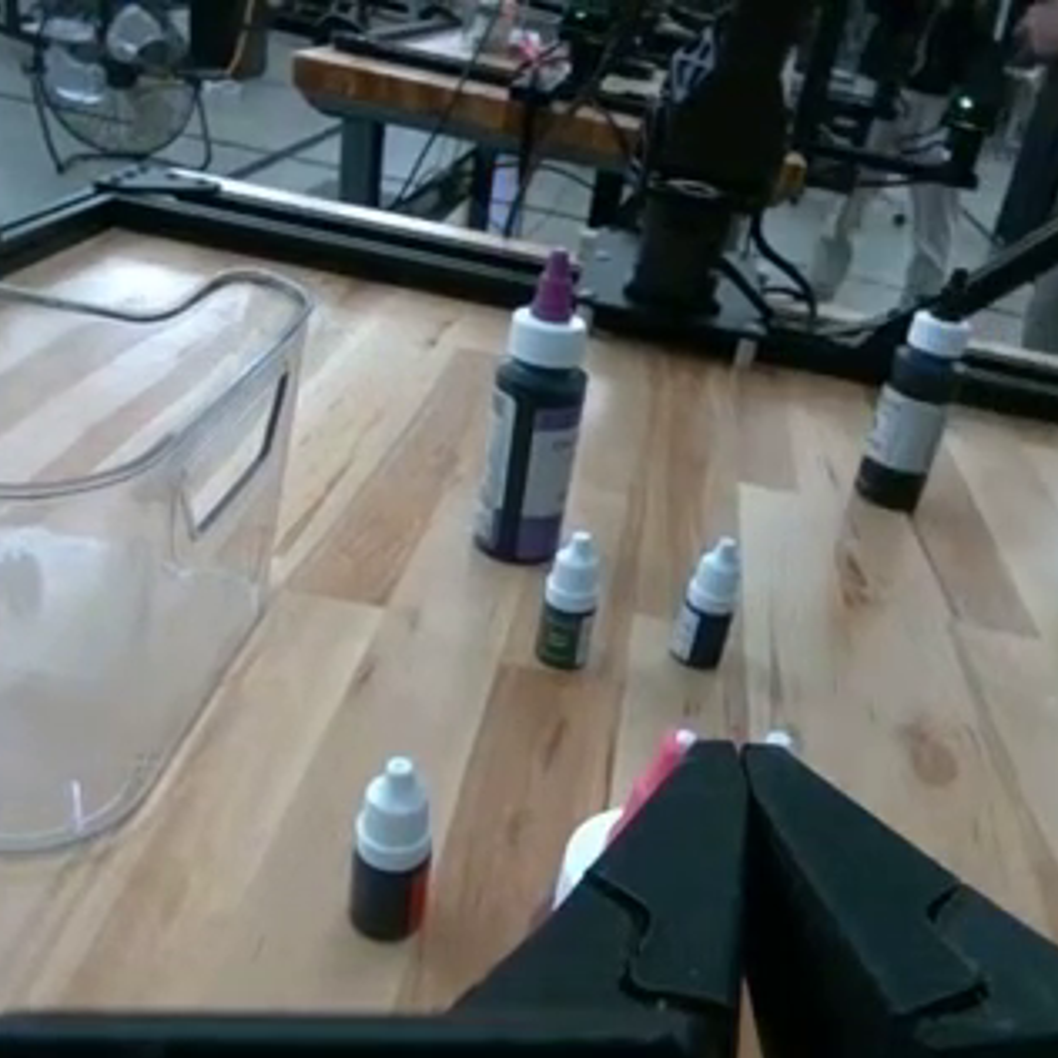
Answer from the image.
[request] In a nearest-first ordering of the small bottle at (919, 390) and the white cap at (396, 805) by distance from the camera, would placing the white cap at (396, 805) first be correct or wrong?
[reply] Correct
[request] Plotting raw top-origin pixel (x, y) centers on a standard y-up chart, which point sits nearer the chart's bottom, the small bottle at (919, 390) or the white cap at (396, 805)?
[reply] The small bottle
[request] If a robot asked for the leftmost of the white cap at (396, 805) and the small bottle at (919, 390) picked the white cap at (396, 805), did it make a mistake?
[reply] No
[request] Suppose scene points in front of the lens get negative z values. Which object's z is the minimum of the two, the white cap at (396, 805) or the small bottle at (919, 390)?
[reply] The small bottle
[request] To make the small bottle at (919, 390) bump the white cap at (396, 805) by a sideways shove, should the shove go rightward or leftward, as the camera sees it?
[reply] Leftward
